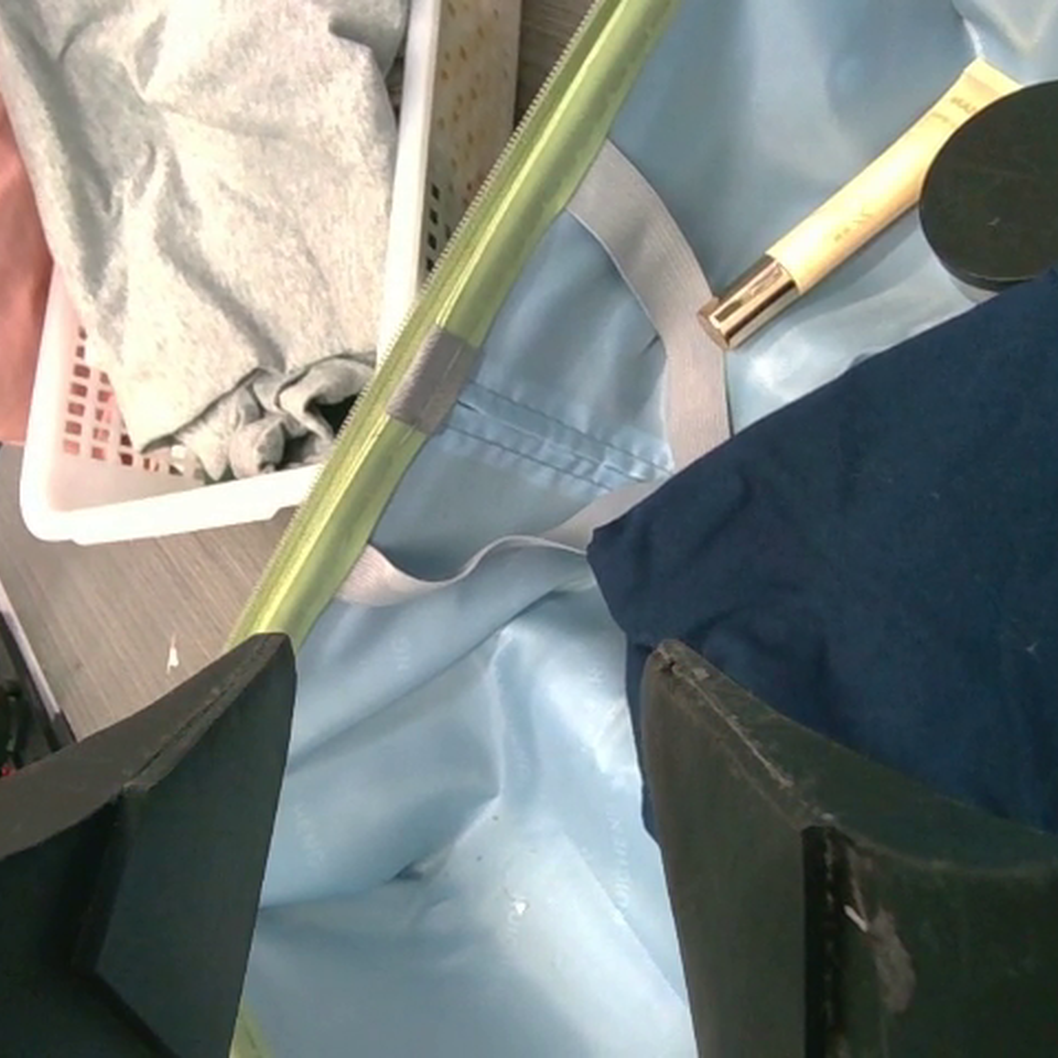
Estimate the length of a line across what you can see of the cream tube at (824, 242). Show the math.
Real size ≈ 12.4 cm
Edge pixels: (718, 340), (1006, 76)
Size in the image = sqrt((1006 - 718)^2 + (340 - 76)^2) = 391 px
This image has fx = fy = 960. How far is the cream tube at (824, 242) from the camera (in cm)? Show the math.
Depth = focal length * real size / size in the image = 960 * 12.4 / 391 = 30.4 cm
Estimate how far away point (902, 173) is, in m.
0.303
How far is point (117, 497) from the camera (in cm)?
49.2
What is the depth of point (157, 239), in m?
0.439
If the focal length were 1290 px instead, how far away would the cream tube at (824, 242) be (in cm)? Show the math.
Depth = focal length * real size / size in the image = 1290 * 12.4 / 391 = 40.9 cm
